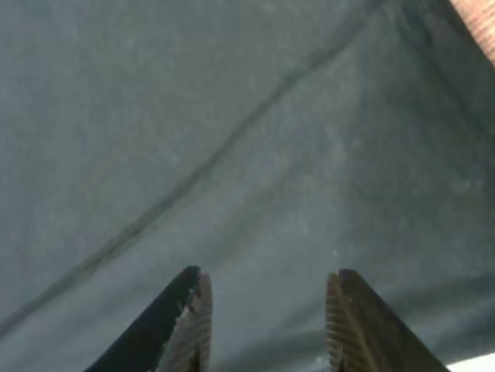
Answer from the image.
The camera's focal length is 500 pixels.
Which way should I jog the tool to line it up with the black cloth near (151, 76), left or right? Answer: left
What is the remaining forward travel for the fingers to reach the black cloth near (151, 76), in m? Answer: 0.145
